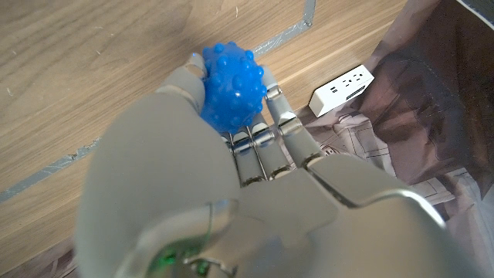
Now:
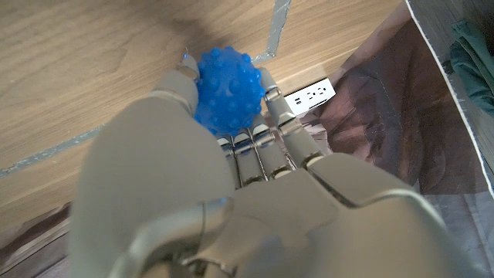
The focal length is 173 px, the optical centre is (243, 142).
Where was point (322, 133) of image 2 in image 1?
[365, 123]
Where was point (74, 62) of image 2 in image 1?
[155, 18]
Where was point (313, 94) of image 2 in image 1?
[349, 81]
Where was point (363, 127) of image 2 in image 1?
[414, 112]
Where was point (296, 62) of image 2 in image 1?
[331, 37]
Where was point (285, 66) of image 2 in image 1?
[320, 42]
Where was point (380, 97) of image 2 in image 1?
[427, 78]
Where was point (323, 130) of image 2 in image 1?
[366, 119]
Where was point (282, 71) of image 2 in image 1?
[317, 49]
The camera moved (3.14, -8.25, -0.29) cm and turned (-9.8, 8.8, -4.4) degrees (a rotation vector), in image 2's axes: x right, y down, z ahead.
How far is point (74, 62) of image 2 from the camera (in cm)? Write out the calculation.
Match in image 1: (155, 18)
Lens distortion: small, but non-square pixels can throw off triangulation
Depth by eye ≈ 12.8 cm
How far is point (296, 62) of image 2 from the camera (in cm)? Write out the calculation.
Match in image 1: (331, 37)
Lens distortion: small, but non-square pixels can throw off triangulation
Depth by eye ≈ 29.1 cm
